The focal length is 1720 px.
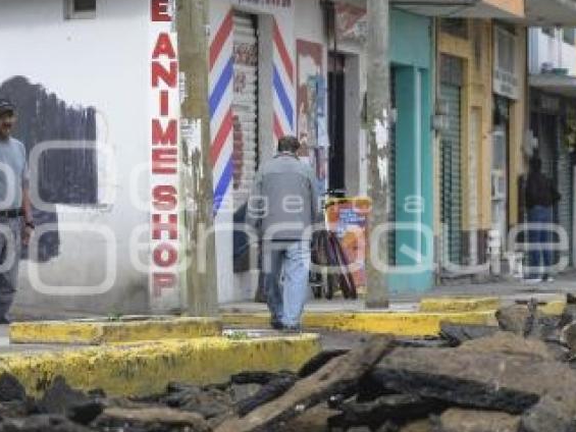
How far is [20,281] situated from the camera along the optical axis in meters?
17.9

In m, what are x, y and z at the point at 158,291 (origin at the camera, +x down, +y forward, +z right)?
(0.76, 17.16, -1.29)

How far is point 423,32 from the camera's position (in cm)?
2468

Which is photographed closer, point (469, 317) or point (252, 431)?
point (252, 431)

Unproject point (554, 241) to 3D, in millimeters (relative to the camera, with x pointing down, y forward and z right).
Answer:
(457, 30350, 4672)

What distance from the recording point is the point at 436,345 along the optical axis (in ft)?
30.9

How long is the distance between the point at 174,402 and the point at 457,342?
2.51 meters

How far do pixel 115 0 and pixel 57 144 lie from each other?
5.40ft

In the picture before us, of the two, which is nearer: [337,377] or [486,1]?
[337,377]

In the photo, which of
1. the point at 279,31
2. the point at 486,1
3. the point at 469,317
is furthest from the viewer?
the point at 486,1

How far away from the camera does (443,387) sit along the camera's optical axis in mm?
7401

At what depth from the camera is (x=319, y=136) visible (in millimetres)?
20895

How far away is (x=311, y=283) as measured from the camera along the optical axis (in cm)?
1961

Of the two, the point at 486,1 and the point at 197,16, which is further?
the point at 486,1

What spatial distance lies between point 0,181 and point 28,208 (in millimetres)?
415

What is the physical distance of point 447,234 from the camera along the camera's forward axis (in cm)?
2646

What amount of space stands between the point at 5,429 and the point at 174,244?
1144cm

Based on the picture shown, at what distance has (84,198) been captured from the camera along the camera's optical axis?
17.8 m

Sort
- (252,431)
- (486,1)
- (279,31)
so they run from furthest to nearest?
1. (486,1)
2. (279,31)
3. (252,431)

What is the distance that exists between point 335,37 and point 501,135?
874 cm

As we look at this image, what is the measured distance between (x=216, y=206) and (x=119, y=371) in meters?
9.16

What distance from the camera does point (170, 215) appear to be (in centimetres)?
1722

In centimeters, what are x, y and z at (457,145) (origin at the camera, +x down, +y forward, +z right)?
(-110, 2687, 263)
